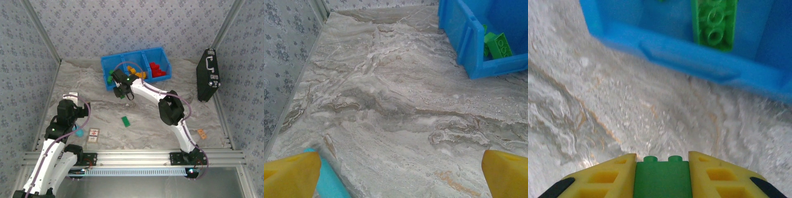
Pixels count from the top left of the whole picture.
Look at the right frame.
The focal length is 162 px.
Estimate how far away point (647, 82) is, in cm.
17.1
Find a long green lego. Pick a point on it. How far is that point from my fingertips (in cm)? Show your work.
Where the fingertips would meet: pixel (662, 160), depth ≈ 9.3 cm
Long green lego: pixel (713, 23), depth ≈ 13.2 cm
Ahead = object depth - fingertip depth = 13.2 - 9.3 = 3.9 cm
Right of the fingertips ≈ 4.3 cm
Down from the fingertips ≈ -9.9 cm
Straight-line distance = √(ahead² + right² + down²) = √(3.9² + 4.3² + (-9.9)²) = 11.5 cm
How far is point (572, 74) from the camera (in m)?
0.177
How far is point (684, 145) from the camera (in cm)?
16.6
